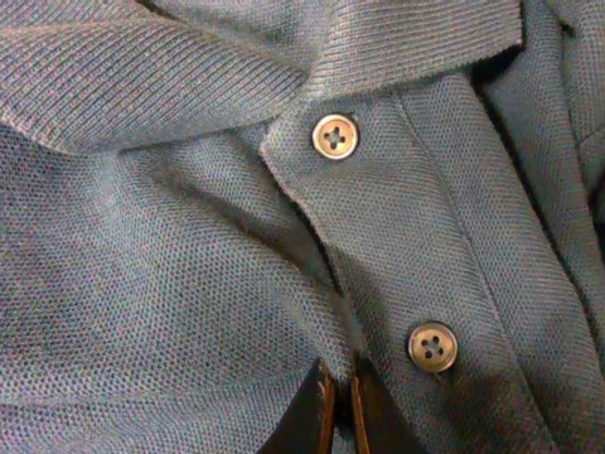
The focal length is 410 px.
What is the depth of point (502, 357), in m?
0.105
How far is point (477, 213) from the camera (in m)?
0.113
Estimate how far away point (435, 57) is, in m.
0.114
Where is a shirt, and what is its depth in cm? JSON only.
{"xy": [187, 257], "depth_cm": 9.6}
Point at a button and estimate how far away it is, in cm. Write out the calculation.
Location: (431, 342)
Edge pixels: (407, 347), (456, 347)
Span in pixels = 456 − 407 = 49 px
Real span ≈ 1.3 cm
Distance from the camera = focal length × real span ÷ span in pixels = 410 × 1.3 ÷ 49 = 10.9 cm
